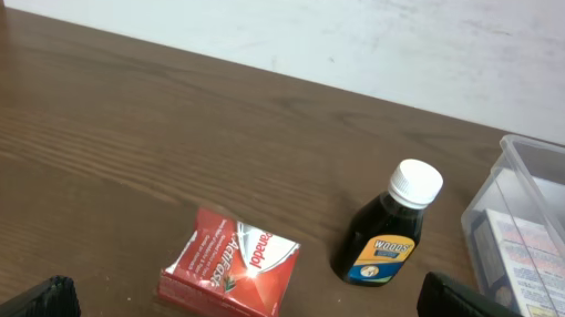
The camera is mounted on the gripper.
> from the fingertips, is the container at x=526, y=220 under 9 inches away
no
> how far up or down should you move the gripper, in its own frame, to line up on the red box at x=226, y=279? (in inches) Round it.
down by 4 inches
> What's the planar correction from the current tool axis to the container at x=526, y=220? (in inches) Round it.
right by 9 inches, then down by 4 inches
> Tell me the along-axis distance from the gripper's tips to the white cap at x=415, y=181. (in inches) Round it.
5 inches
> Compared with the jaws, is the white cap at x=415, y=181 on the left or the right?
right
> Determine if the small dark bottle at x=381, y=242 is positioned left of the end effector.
no
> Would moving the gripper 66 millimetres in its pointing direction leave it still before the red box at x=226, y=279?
yes
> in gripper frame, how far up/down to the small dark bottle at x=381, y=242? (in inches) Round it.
down by 4 inches
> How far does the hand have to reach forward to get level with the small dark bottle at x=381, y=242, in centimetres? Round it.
14 centimetres
